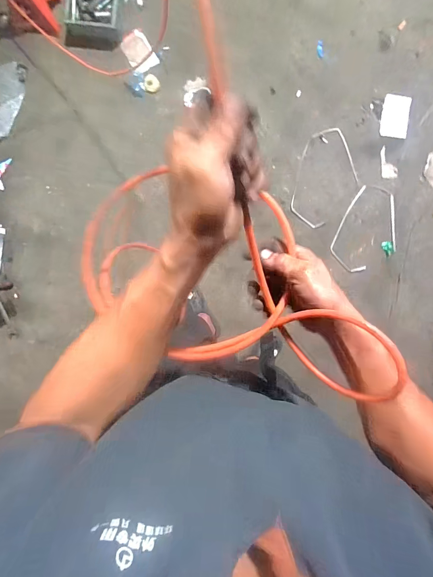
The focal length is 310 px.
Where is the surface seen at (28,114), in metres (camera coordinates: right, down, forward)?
(-0.819, -0.766, 1.355)

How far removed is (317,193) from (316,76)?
54.8 cm

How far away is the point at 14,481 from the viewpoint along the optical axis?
20.9 cm

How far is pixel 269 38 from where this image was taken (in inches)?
54.00

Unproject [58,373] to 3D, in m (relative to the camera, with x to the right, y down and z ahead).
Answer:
(-0.136, 0.073, 0.277)

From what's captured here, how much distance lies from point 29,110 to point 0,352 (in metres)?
1.10

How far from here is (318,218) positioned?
49.84 inches

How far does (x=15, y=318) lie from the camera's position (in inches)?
56.71

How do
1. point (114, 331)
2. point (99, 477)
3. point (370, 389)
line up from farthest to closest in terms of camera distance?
point (370, 389) → point (114, 331) → point (99, 477)

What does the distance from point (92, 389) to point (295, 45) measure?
5.477 ft

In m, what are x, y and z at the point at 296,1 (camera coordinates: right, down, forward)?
(0.340, -1.226, 1.238)

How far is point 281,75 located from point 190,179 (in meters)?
1.56

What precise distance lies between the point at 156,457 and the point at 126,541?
72 mm

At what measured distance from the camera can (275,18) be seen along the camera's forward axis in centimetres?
131.2

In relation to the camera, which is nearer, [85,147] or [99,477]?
[99,477]

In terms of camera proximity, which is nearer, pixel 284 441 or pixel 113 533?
pixel 113 533

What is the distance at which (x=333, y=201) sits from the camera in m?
1.26

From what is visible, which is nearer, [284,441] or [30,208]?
[284,441]

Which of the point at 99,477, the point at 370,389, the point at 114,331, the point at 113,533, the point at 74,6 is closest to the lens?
the point at 113,533

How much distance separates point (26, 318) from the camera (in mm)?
1448

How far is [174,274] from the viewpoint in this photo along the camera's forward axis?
254 mm

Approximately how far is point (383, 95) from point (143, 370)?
1.48 metres

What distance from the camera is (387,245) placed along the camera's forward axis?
1.24 meters
